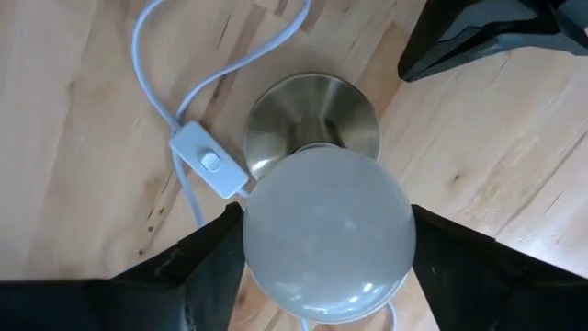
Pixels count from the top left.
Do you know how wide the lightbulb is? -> About 5.3 centimetres across.
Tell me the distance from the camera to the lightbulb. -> About 8.4 centimetres.
